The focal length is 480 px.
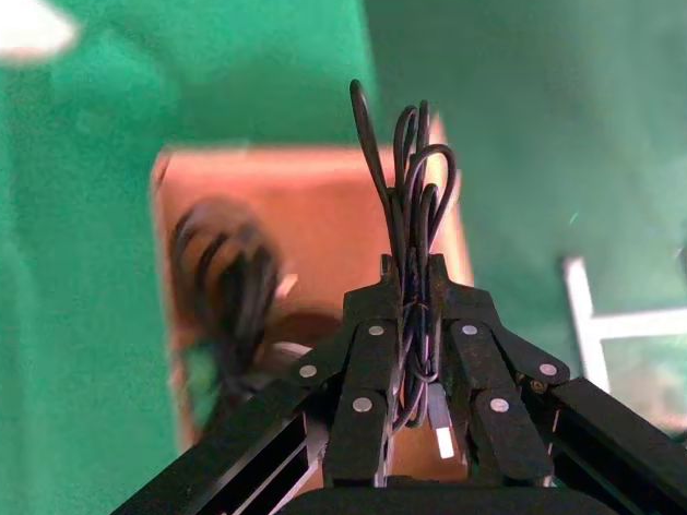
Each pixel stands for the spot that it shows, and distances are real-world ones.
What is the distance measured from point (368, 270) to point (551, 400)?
0.280 metres

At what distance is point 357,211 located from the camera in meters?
0.378

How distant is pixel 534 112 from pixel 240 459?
1.421 m

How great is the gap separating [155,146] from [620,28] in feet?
5.107

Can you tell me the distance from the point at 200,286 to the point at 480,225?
3.221 feet

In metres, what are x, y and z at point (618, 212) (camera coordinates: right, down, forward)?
(0.829, -0.137, 1.370)

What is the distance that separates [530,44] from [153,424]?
4.545 feet

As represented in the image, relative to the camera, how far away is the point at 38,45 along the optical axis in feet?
0.974

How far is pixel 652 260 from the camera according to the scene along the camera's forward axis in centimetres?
139.8

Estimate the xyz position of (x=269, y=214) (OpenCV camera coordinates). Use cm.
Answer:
(-5.2, -3.0, 34.1)

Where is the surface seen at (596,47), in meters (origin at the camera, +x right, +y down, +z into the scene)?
(0.756, -0.629, 1.363)

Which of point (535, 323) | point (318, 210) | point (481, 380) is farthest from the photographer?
point (535, 323)

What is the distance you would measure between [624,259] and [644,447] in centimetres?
149.4

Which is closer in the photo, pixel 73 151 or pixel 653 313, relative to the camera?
pixel 73 151

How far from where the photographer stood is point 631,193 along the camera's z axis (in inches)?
54.97

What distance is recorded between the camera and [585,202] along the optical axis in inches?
52.56

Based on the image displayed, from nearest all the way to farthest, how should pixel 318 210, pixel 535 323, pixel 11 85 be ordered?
1. pixel 11 85
2. pixel 318 210
3. pixel 535 323

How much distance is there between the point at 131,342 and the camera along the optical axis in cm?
28.6

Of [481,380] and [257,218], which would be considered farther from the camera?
[257,218]

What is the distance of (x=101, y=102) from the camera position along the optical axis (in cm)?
30.7

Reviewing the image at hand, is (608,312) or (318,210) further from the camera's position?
(608,312)

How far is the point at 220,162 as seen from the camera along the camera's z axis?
0.331 metres

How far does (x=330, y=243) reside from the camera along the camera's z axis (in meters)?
0.360
